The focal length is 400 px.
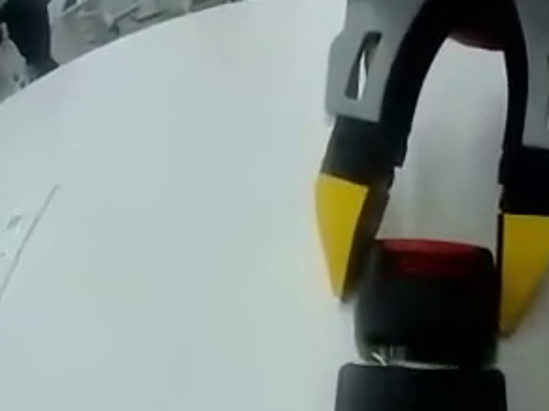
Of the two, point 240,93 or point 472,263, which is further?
point 240,93

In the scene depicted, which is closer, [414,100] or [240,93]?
[414,100]

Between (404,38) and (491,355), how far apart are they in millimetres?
124

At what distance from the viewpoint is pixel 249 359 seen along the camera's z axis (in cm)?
14.8

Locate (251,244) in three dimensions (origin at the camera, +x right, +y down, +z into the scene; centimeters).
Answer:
(-1.1, 1.8, 19.1)

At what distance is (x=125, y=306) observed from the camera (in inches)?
7.26

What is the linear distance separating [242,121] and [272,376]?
0.184m

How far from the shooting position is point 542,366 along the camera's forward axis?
4.50 inches

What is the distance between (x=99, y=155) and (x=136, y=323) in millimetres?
178

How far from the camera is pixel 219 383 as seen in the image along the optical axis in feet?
0.472

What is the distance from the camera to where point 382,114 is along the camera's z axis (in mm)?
143

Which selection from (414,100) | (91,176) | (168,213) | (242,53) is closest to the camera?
(414,100)

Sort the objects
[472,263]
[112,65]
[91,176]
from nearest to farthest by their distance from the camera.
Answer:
[472,263], [91,176], [112,65]

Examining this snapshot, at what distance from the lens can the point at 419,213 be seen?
182 mm

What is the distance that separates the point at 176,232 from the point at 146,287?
34 millimetres

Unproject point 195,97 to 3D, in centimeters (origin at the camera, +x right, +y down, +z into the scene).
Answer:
(-7.0, -9.2, 32.8)

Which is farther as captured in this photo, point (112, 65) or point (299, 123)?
point (112, 65)

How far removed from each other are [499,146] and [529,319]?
11.9 centimetres

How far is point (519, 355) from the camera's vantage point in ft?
0.395

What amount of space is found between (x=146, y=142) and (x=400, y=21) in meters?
0.209

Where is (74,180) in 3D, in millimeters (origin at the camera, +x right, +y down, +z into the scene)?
(-158, -29, 288)

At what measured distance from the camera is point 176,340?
0.535ft

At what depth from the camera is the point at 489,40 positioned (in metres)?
0.153
